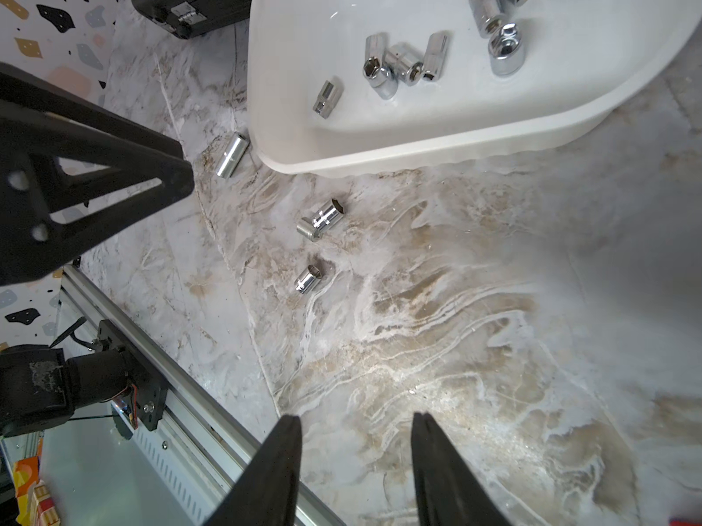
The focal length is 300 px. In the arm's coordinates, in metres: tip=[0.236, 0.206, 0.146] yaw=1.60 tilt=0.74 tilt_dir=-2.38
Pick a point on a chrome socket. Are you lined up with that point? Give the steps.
Chrome socket: pixel (505, 48)
Spot straight below the gripper: (457, 350)
Offset right in the picture ≈ 0.037 m
Offset up in the picture ≈ 0.177 m
Picture right, in the arm's axes = (cos(yaw), sin(yaw)) = (cos(1.60), sin(1.60)) = (-0.029, 1.000)
Picture up, in the arm's axes = (-sin(yaw), cos(yaw)) = (-1.000, -0.029)
Move = offset right × picture right + offset up × picture up = 0.037 × (-0.029, 1.000) + 0.177 × (-1.000, -0.029) = (-0.178, 0.032) m
Goal = tip + move = (0.236, 0.206) + (-0.178, 0.032) = (0.058, 0.238) m
Distance to move = √((-0.178)² + 0.032²) = 0.181 m
Lined up (within 0.02 m)? 0.181 ≥ 0.02, so no
